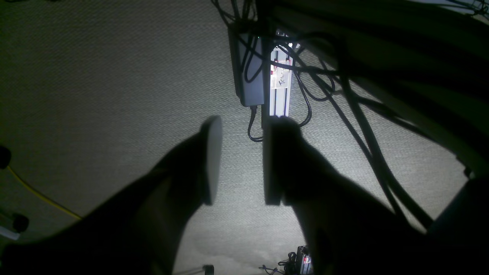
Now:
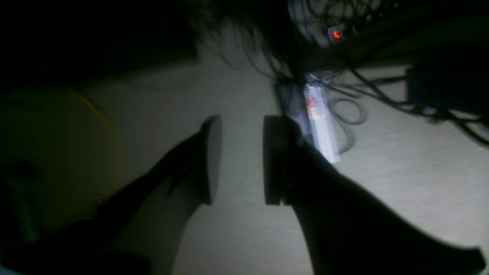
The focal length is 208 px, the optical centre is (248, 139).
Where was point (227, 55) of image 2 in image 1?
out of view
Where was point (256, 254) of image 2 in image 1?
out of view
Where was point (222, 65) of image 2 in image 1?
out of view
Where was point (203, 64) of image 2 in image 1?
out of view
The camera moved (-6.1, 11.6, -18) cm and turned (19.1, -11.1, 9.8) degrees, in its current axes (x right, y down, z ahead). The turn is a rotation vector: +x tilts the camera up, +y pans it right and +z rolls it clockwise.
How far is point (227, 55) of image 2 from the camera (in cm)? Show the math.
In image 1: out of view, so can't triangulate
Estimated depth ≈ 21.9 cm
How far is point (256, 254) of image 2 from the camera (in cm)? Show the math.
In image 1: out of view, so can't triangulate
Estimated depth ≈ 26.4 cm
